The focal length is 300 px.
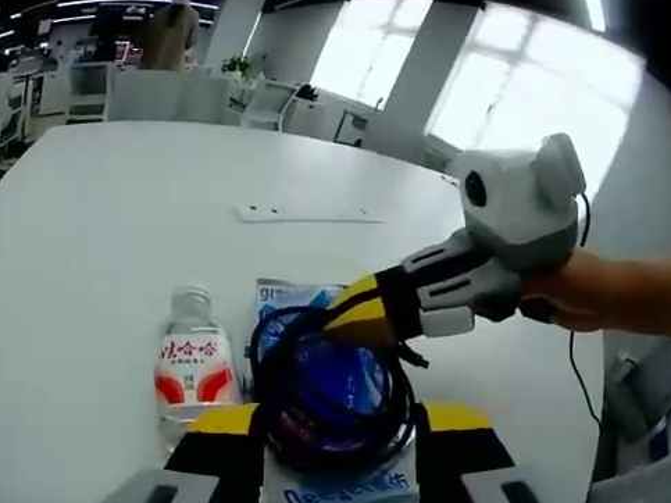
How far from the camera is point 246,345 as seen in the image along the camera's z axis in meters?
0.218

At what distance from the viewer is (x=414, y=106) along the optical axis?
2792 mm

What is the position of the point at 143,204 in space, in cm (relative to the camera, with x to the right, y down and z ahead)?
(-26.5, -7.0, 34.0)

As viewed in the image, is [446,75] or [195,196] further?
[446,75]

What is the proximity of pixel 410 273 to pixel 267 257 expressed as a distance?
0.195m

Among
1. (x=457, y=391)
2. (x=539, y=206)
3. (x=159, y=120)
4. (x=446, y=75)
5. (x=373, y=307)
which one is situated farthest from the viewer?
(x=446, y=75)

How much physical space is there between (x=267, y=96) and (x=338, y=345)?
98.71 inches

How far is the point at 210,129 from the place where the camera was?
0.749 m

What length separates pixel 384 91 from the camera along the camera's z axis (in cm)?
317.2

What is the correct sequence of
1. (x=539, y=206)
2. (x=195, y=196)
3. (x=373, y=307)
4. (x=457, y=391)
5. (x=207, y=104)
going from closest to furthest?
(x=539, y=206) < (x=373, y=307) < (x=457, y=391) < (x=195, y=196) < (x=207, y=104)

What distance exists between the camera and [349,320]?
181mm

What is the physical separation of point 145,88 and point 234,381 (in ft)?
3.301

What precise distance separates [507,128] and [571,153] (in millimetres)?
2677

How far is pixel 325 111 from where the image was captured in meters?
3.309

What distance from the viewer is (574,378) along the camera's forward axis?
1.167 feet

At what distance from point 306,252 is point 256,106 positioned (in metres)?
2.292

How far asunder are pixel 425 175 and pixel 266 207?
1036 millimetres

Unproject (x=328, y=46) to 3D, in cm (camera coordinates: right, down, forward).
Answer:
(-12.1, -323.0, 377.4)

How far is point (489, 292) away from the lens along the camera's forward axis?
152 mm

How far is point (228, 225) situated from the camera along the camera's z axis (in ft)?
1.208

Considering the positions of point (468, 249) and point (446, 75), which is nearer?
point (468, 249)

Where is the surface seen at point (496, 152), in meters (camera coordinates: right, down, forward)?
(0.098, -0.063, 0.153)

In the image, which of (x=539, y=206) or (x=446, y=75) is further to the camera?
(x=446, y=75)
